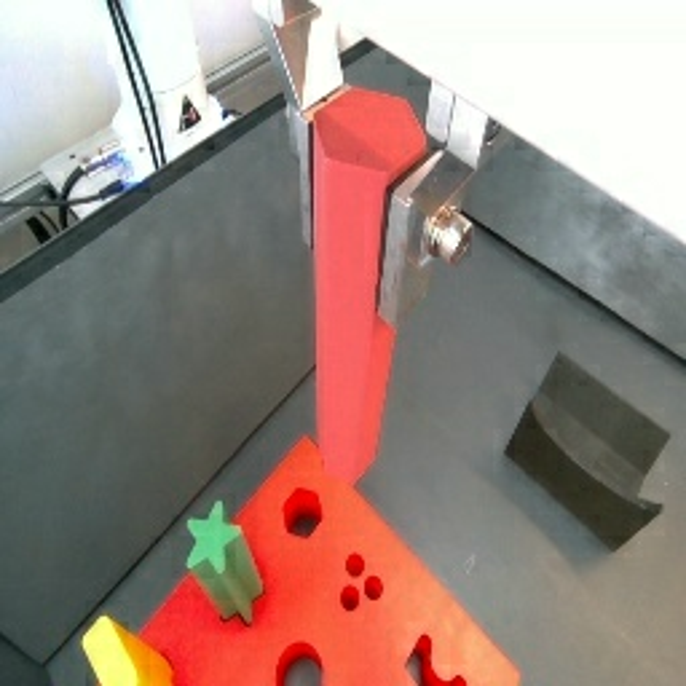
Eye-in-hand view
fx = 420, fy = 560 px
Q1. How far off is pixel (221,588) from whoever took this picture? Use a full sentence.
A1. From the lens, pixel (221,588) is about 0.285m away.

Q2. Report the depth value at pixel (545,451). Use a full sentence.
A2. The estimated depth of pixel (545,451) from the camera is 0.405m.

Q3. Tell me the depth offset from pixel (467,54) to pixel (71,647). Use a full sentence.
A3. The front-to-back separation from pixel (467,54) back to pixel (71,647) is 0.286m.

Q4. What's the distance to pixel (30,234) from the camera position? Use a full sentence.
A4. The distance from the camera to pixel (30,234) comes out to 0.772m.

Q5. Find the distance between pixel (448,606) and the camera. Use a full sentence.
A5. The depth of pixel (448,606) is 0.332m.

